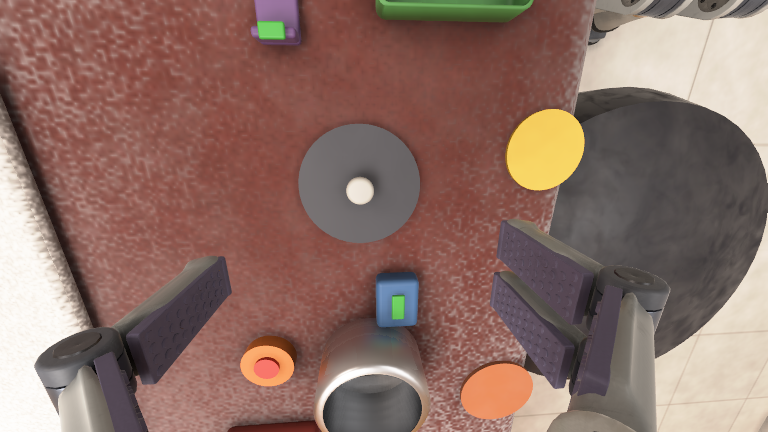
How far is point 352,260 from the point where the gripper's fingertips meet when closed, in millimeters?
183

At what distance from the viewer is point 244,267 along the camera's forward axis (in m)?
0.301

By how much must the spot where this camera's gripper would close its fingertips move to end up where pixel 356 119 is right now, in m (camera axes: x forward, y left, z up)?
(0.134, 0.018, 0.114)

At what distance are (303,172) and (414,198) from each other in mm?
112

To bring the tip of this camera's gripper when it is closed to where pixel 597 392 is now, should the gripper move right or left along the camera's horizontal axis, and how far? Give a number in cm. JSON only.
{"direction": "right", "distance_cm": 4.5}

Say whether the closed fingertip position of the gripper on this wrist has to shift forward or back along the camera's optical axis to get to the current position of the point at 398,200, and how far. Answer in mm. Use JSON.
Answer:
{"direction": "forward", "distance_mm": 157}

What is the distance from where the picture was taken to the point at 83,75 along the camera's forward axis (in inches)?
9.26

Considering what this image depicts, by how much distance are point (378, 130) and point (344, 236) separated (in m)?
0.112

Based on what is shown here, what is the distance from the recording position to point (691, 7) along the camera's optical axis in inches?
23.15

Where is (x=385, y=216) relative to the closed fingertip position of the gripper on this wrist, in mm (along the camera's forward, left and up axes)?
(161, -10, 24)

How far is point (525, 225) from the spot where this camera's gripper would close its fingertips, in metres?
0.070

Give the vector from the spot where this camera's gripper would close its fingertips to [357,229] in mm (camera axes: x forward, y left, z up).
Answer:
(163, 19, 10)

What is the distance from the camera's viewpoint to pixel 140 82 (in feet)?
0.787

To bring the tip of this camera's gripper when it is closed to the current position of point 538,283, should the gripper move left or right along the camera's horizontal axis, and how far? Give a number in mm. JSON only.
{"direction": "right", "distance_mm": 63}

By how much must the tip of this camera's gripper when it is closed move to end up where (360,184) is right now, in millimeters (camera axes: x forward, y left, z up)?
(128, 13, 53)

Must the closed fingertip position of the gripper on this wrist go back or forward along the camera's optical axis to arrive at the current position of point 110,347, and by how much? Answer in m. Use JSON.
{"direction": "back", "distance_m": 0.057}

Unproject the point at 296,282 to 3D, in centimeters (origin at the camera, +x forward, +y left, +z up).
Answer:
(31.1, 9.7, -7.4)

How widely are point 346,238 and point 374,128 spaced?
11.4 centimetres

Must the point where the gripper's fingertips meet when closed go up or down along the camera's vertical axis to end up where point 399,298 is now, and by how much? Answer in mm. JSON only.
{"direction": "down", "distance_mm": 63}

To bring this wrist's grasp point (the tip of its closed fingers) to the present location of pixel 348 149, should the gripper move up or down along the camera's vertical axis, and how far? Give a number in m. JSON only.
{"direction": "up", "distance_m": 0.087}
